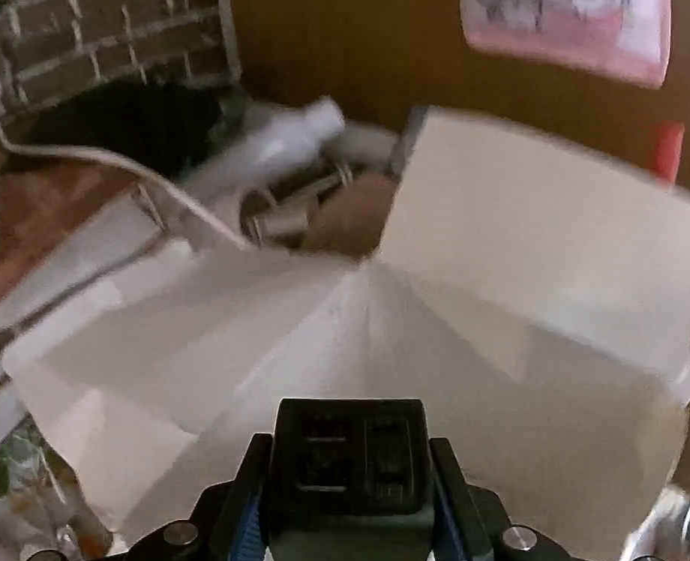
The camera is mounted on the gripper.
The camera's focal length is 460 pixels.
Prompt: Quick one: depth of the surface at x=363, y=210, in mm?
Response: about 295 millimeters

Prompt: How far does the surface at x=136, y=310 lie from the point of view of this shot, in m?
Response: about 0.224 meters

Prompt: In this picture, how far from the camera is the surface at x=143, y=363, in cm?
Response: about 16.9 centimeters

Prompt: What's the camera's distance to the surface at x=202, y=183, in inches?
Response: about 16.1 inches

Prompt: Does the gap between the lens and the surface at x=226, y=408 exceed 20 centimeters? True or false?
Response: false

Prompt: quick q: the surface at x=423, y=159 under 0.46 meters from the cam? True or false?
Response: true

